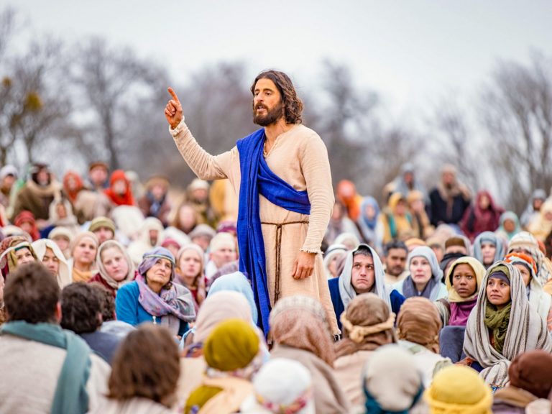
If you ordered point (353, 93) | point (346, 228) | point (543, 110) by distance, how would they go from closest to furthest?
point (346, 228)
point (543, 110)
point (353, 93)

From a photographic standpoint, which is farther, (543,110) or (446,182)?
(543,110)

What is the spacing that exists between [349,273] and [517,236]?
9.38 feet

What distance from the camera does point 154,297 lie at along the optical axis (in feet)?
26.2

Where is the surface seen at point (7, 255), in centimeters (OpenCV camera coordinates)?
(-220, 40, 820)

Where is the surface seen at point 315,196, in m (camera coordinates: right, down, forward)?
(0.25, -0.07, 6.39)

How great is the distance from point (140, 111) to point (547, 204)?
2880cm

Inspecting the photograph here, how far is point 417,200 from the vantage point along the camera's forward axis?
1684 centimetres

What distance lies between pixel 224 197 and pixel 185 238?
322 cm

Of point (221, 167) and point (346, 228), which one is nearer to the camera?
point (221, 167)

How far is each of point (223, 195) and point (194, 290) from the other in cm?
694

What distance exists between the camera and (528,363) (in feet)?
17.0

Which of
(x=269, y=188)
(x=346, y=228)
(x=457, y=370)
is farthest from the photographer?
(x=346, y=228)

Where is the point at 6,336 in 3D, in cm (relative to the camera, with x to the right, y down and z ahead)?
(-138, 66, 511)

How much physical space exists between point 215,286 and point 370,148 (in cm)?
4229

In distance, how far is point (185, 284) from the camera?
9.77 meters

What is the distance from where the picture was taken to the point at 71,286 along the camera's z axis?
5590 millimetres

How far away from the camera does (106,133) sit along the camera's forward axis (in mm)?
40875

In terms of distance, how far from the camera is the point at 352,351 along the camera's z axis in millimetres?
5531

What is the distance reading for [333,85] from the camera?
48.7 m

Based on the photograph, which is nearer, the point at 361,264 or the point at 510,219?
the point at 361,264

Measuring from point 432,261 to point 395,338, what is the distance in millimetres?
3584

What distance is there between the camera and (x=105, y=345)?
554 cm
